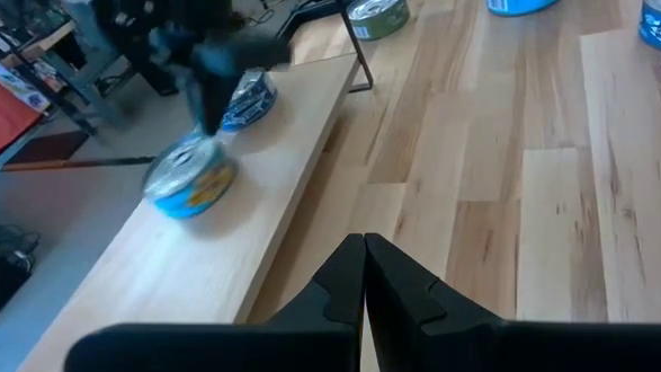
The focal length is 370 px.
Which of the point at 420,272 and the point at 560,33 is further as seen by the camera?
the point at 560,33

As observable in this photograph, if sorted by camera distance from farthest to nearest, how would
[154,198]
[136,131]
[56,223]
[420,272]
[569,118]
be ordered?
1. [136,131]
2. [56,223]
3. [154,198]
4. [569,118]
5. [420,272]

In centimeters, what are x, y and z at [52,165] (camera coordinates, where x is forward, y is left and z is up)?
(326.1, 249.4, 18.7)

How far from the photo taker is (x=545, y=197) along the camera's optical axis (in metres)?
0.249

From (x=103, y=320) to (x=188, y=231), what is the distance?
0.094m

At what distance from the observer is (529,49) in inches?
14.01

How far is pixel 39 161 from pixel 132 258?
401.4 cm

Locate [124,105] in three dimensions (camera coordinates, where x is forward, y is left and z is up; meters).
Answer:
(3.520, 1.988, 0.777)

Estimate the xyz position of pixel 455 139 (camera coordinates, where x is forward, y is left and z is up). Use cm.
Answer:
(32.0, -11.0, 4.1)

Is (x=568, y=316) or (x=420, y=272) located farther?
(x=568, y=316)

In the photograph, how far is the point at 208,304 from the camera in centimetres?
25.4

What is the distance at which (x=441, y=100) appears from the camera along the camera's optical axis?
1.183ft

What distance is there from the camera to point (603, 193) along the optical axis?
23.4cm

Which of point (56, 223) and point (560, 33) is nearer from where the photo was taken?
point (560, 33)

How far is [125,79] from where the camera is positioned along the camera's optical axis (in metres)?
3.324

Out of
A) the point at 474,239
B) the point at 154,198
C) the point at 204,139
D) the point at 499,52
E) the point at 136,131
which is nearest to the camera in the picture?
the point at 474,239

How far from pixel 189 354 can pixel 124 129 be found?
3.594m

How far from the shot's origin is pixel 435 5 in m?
0.494

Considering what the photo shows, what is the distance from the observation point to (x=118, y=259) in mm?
335

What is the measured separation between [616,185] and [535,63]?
155mm

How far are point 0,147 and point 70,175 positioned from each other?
4.533ft

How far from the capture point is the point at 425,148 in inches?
12.93

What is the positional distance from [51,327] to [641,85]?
0.519 metres
